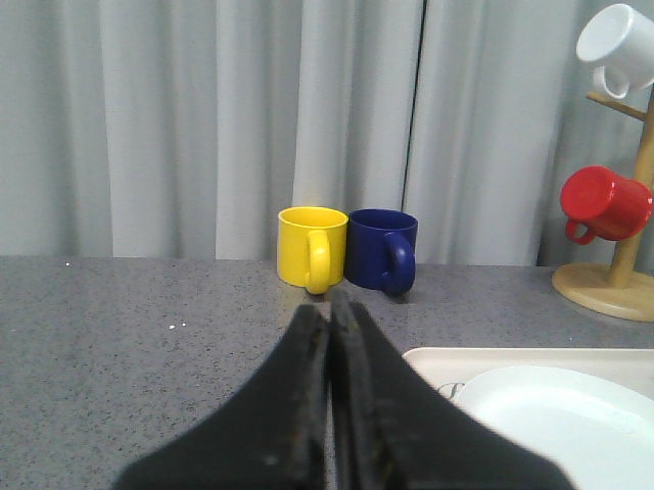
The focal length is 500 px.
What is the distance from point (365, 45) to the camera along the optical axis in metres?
0.637

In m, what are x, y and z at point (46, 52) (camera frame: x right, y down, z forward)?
(-0.354, -0.214, 0.636)

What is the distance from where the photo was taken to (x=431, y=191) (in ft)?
2.253

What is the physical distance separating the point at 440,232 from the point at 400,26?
0.284 m

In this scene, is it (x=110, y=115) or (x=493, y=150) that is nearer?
(x=110, y=115)

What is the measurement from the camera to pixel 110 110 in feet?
2.079

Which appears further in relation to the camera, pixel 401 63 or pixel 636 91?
pixel 401 63

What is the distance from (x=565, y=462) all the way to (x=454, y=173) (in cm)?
41.0

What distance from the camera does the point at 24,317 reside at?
20.74 inches

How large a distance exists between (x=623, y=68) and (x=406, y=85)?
23.7 centimetres

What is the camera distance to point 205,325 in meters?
0.528

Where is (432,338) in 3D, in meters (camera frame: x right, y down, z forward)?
(0.109, 0.121, 0.523)

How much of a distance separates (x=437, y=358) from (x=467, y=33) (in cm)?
40.5

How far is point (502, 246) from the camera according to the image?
0.719 metres

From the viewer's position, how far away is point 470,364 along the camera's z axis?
0.473m

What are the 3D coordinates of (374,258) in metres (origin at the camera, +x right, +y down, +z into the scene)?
(0.057, 0.045, 0.614)

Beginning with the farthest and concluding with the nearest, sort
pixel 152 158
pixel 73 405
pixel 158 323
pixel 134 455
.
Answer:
pixel 152 158 > pixel 158 323 > pixel 73 405 > pixel 134 455

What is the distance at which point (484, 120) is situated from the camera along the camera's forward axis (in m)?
0.674

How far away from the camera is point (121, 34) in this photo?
610mm

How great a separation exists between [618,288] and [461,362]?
297 millimetres

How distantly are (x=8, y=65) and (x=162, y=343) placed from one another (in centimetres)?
41.2

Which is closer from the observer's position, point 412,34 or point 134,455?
point 134,455

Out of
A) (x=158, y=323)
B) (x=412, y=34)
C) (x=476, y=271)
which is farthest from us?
(x=476, y=271)
